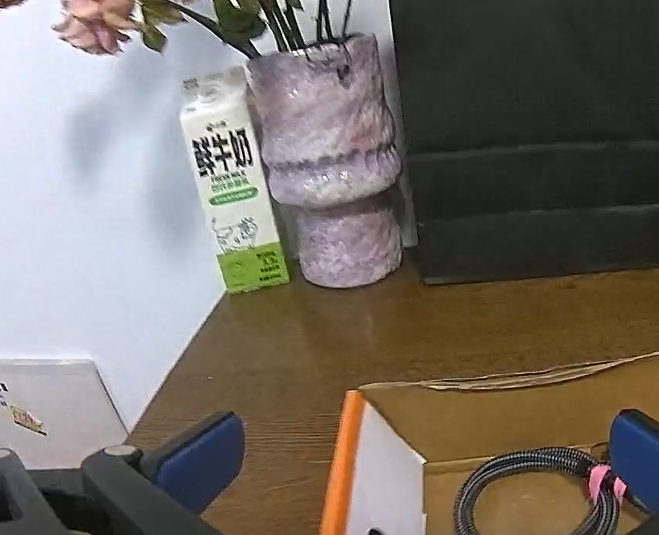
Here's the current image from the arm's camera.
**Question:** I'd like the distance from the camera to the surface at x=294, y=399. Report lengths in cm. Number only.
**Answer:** 44.4

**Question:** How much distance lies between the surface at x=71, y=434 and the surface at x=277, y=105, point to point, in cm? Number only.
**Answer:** 81.1

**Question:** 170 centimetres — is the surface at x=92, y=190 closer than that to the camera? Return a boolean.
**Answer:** true

